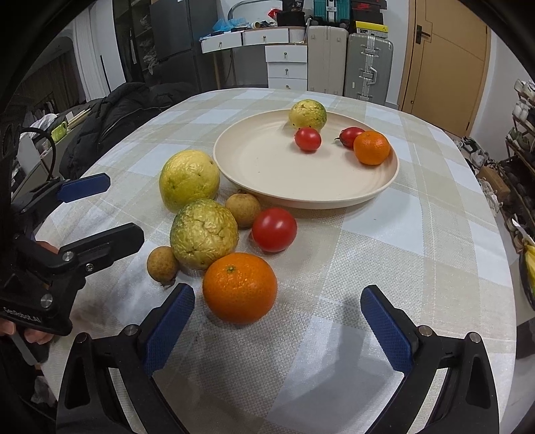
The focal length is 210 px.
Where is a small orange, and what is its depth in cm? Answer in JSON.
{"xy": [240, 282], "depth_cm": 9.7}
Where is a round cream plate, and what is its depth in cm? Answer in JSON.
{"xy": [257, 153], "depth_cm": 22.6}
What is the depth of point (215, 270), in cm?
10.3
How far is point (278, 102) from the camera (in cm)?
36.1
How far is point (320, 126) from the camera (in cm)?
23.3
